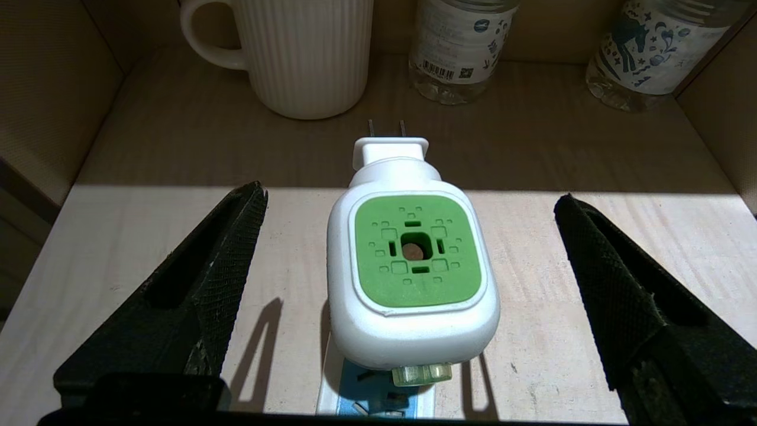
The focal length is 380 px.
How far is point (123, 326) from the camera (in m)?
0.067
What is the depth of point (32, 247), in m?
0.223
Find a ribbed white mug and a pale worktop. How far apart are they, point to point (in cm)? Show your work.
Ribbed white mug: pixel (308, 53), depth ≈ 25.1 cm
Pale worktop: pixel (544, 300), depth ≈ 23.2 cm
Gap across the image ≈ 21.7 cm
Depth gap = 25.1 - 23.2 = 1.9 cm
Total distance = sqrt(gap across the image^2 + depth gap^2) = sqrt(21.7^2 + 1.9^2) = 21.8 cm
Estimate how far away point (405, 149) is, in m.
0.146
